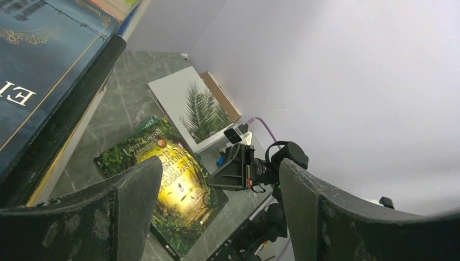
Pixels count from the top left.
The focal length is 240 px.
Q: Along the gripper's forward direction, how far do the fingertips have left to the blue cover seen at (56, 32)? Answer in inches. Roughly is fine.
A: Projected onto the approach axis, the distance from the fingertips to the blue cover seen at (56, 32) comes to 4 in.
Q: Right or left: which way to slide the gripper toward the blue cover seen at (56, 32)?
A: To center on the blue cover seen at (56, 32), the arm must translate left.
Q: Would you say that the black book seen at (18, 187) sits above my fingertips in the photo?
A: No.
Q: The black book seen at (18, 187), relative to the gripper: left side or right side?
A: In the photo, the black book seen at (18, 187) is found to the left of the gripper.
